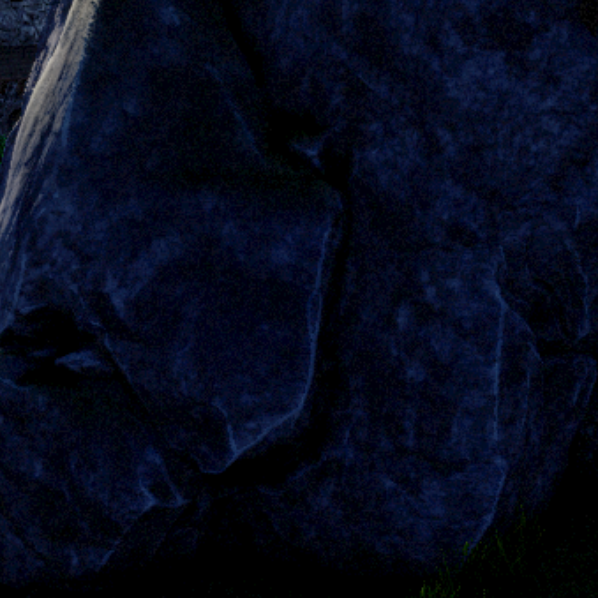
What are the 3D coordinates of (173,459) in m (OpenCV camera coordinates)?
(-1.14, 1.54, 5.51)

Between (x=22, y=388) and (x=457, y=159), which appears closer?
(x=457, y=159)

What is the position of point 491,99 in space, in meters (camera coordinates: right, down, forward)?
(1.87, -1.90, 5.35)

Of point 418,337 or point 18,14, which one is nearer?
point 418,337

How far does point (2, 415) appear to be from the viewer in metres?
5.85

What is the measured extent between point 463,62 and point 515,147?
3.14 ft

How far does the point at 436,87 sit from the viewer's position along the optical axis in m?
5.45

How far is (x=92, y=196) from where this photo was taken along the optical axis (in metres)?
5.74

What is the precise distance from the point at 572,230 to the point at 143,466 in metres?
4.64

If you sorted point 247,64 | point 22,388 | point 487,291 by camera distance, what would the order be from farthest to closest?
1. point 247,64
2. point 22,388
3. point 487,291

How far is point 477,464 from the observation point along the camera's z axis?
5.19 metres

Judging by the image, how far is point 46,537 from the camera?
5.65 metres

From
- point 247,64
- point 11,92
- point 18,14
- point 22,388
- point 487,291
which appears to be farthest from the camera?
point 11,92

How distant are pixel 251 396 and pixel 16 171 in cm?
360

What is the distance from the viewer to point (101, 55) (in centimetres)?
603

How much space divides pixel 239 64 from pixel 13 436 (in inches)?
168

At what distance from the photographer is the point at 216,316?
17.8ft

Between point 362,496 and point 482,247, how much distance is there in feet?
8.83

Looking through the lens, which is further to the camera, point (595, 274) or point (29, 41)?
point (29, 41)

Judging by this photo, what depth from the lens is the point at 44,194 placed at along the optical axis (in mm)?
5843

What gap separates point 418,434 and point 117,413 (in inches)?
111

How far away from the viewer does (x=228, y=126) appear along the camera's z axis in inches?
228

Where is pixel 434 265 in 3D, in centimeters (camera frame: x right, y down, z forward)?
(134, -31, 536)
